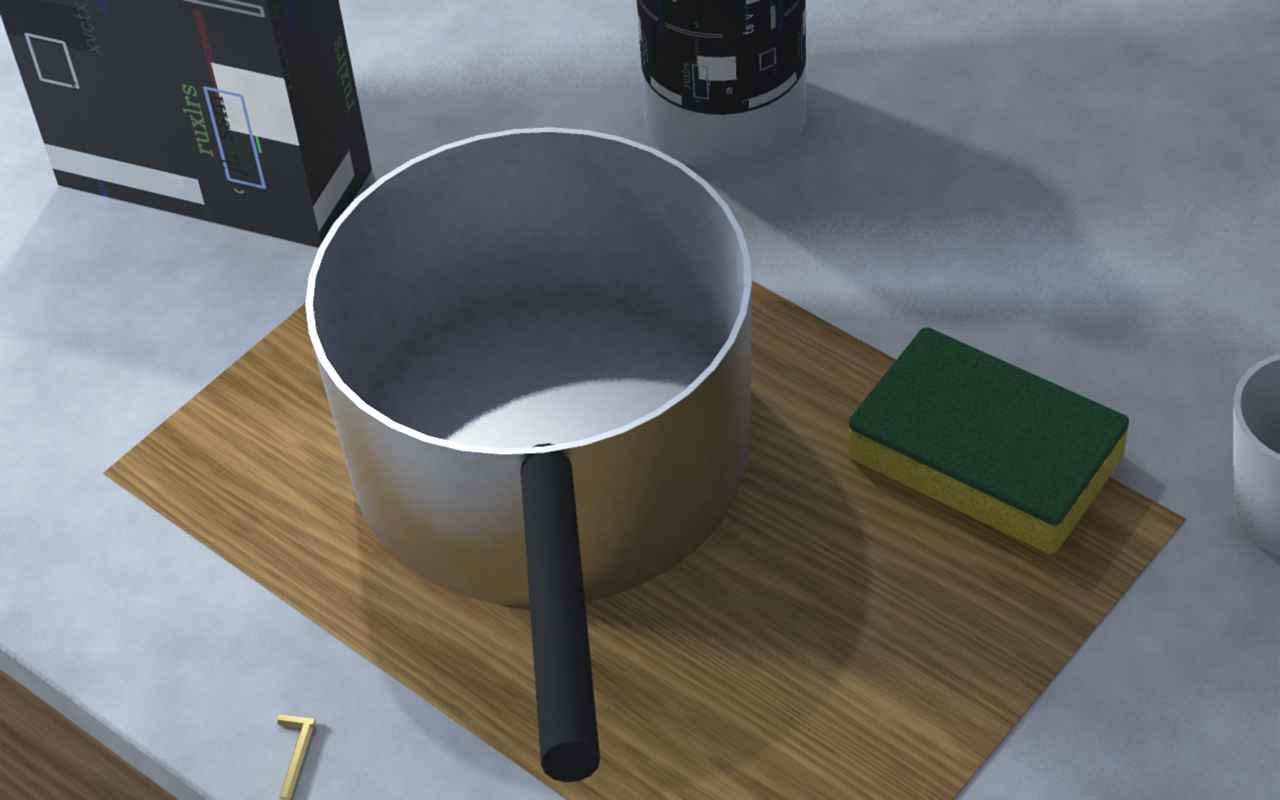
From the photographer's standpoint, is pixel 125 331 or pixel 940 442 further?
pixel 125 331

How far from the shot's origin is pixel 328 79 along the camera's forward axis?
3.926 ft

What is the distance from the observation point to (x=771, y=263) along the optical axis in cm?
121.5

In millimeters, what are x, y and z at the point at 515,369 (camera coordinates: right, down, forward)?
(-62, -15, 1171)

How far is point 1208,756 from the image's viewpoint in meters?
1.012

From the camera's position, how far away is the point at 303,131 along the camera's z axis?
1.183 m

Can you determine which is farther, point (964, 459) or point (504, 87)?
point (504, 87)

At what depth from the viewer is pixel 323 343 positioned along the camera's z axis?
42.32 inches

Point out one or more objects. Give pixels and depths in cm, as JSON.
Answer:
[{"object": "pot", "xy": [528, 351], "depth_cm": 117.8}, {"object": "hex key", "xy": [297, 752], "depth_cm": 103.3}]

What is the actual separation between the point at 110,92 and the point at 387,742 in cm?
38.4

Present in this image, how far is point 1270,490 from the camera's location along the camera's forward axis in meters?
1.040

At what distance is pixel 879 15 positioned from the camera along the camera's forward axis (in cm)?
133.6

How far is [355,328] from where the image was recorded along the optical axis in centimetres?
112.7

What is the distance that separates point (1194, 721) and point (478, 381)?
0.381 metres

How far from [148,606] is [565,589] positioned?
0.262 metres

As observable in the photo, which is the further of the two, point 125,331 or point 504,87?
point 504,87

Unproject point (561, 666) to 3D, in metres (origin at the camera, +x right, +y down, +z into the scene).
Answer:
(-0.030, 0.101, 0.893)

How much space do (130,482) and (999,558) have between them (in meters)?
0.417
